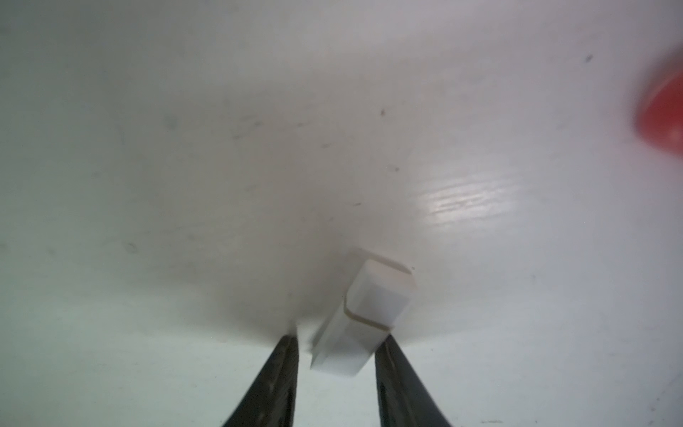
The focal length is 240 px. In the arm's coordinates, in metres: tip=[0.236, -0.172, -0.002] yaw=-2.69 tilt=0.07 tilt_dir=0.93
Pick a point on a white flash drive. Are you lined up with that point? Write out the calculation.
White flash drive: at (365, 310)
Going straight down, the gripper lands at: (339, 346)
Error right in the image ≈ 0.008 m
Error up in the image ≈ 0.028 m
Image right, in the arm's axes = (cos(yaw), sin(yaw)) = (cos(-2.69), sin(-2.69)) = (-0.900, -0.436)
Image up, in the arm's axes = (-sin(yaw), cos(yaw)) = (0.436, -0.900)
Move = error right * image right + error up * image up = 0.008 * (-0.900, -0.436) + 0.028 * (0.436, -0.900) = (0.005, -0.029) m
New position = tip + move = (0.236, -0.172) + (0.005, -0.029) = (0.241, -0.201) m
Length of the move = sqrt(0.005^2 + (-0.029)^2) = 0.029 m
Lined up (within 0.02 m)? 0.029 >= 0.02, so no
